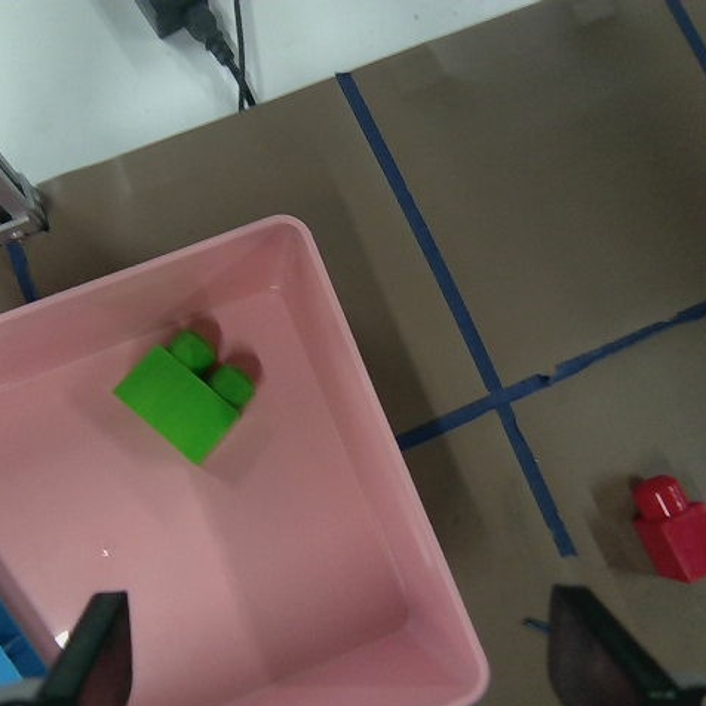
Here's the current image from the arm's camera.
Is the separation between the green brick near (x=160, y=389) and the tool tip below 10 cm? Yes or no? no
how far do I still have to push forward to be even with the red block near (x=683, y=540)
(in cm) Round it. 23
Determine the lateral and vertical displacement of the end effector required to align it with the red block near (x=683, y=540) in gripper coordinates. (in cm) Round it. 22 right; 7 down
